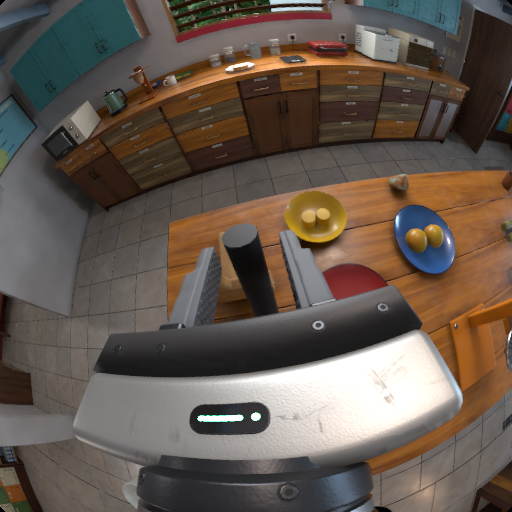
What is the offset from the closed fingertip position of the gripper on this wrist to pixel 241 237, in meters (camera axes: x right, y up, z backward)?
(-0.004, 0.007, 0.029)

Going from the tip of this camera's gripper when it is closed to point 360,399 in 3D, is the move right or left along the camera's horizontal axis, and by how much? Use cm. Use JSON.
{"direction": "right", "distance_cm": 2.7}

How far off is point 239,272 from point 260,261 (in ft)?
0.049

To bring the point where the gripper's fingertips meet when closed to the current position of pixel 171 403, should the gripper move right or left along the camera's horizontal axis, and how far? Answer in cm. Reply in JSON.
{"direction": "left", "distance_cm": 1.7}

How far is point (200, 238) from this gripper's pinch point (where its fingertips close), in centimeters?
50.5

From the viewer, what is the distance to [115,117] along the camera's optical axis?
128.0cm

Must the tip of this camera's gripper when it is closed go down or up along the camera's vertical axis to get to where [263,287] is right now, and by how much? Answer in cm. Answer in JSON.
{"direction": "down", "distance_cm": 2.5}

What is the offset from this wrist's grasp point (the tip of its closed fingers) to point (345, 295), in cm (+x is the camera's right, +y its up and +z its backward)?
(22.1, -9.9, -33.3)

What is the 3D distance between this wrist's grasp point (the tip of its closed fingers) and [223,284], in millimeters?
143

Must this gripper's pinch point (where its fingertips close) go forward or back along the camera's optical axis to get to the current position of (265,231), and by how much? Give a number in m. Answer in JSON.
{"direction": "forward", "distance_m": 0.448}

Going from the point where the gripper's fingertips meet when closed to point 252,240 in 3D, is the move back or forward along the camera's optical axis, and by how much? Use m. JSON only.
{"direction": "back", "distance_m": 0.033}

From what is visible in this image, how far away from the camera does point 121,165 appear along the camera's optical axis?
1.610 meters

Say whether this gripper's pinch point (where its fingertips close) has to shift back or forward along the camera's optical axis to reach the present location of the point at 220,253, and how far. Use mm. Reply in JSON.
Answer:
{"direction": "forward", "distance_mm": 418}

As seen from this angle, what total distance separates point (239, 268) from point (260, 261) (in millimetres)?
14

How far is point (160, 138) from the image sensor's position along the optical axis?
1.473 m

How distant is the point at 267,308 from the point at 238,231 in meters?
0.069

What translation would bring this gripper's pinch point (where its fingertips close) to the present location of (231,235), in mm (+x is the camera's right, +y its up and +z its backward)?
(-10, 9, 26)

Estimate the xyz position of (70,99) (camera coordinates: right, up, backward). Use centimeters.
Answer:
(-190.2, 160.4, -119.2)

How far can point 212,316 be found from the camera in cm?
11.3

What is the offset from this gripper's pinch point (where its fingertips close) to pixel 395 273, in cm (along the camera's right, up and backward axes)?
(37.1, -4.9, -33.2)
